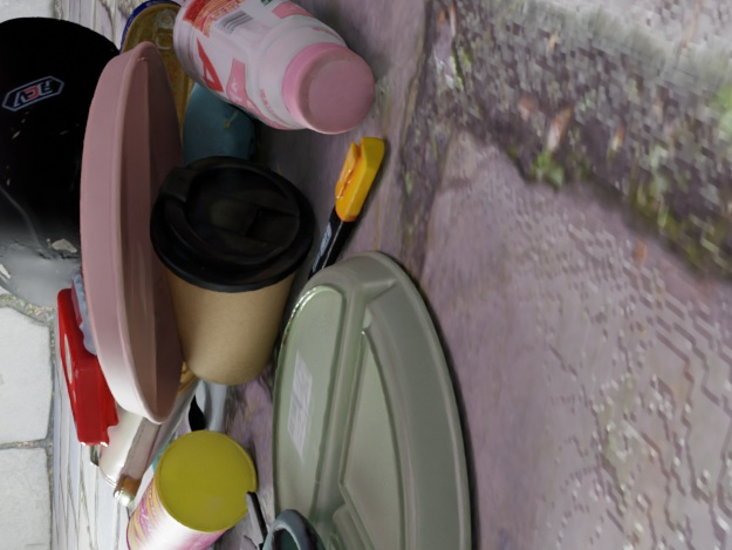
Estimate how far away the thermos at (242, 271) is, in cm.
64.3
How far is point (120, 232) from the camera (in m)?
0.642
